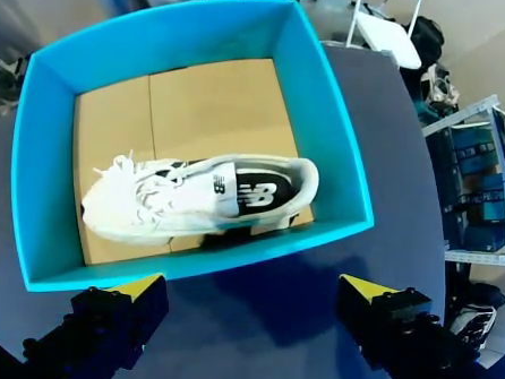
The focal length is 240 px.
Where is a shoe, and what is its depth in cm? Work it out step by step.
Position in the image: (150, 203)
Endpoints: (199, 161), (200, 235)
Apparent span = sqrt((200 - 199)^2 + (235 - 161)^2) = 74 px
Actual span ≈ 7.7 cm
Distance from the camera = focal length * actual span / apparent span = 240 * 7.7 / 74 = 25.0 cm
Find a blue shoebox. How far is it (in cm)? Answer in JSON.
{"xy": [170, 37], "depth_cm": 26.6}
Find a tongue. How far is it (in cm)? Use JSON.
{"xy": [207, 191], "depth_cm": 22.7}
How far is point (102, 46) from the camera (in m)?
0.231
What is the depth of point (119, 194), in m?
0.232
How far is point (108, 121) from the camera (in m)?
0.313
